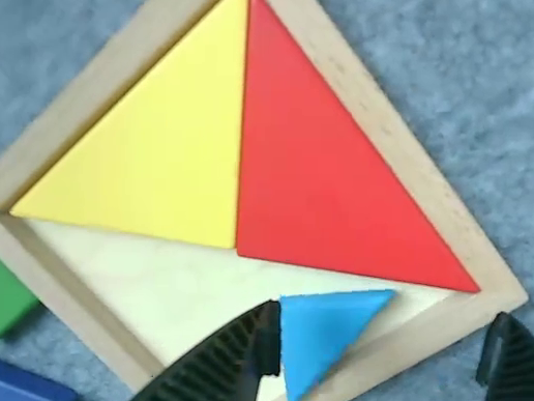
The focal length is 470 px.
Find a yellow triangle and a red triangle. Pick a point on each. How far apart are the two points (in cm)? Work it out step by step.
Yellow triangle: at (151, 171), depth ≈ 13.3 cm
Red triangle: at (324, 204), depth ≈ 12.6 cm
Difference in the image plane ≈ 5.0 cm
Depth difference = 13.3 - 12.6 = 0.7 cm
Total distance = √(difference in the image plane² + depth difference²) = √(5.0² + 0.7²) = 5.0 cm
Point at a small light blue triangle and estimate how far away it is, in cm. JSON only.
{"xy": [321, 323], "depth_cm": 13.8}
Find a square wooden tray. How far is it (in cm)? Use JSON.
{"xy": [48, 258], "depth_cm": 15.2}
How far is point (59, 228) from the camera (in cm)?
15.2
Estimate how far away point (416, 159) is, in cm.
11.8
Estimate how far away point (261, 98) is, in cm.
11.9
